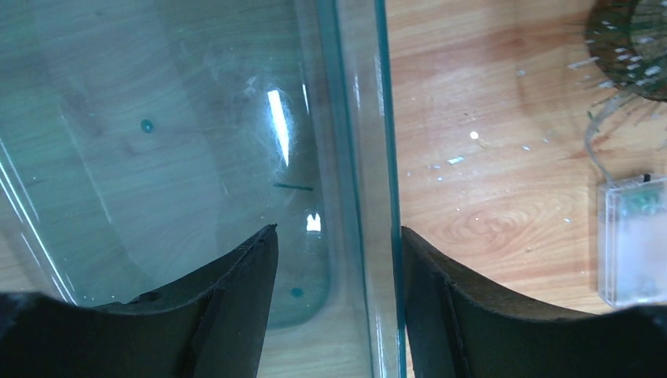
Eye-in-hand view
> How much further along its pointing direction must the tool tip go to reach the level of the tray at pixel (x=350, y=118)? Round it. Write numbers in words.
Seven centimetres.
